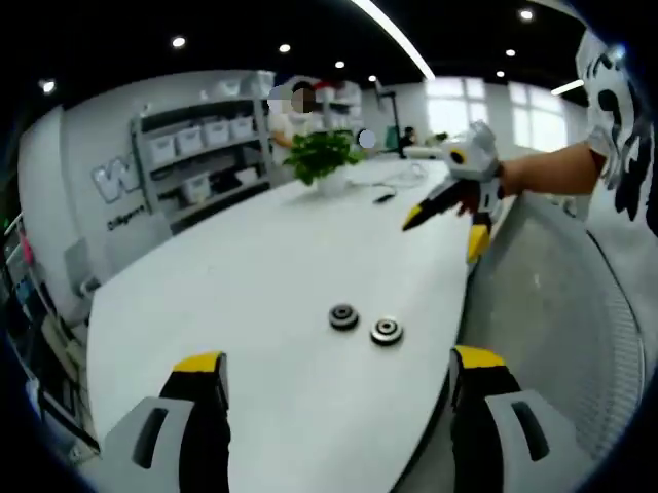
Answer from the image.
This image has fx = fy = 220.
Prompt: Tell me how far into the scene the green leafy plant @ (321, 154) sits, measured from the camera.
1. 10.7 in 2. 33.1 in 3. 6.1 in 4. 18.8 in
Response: 2. 33.1 in

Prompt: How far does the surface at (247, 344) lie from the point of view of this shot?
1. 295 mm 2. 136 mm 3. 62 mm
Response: 1. 295 mm

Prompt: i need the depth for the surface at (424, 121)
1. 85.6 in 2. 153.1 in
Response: 2. 153.1 in

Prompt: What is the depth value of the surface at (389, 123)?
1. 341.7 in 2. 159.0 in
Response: 2. 159.0 in

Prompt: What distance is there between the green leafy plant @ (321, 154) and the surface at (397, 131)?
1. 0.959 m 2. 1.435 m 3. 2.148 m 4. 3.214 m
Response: 2. 1.435 m

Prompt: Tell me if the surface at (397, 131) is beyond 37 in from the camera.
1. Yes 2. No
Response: 1. Yes

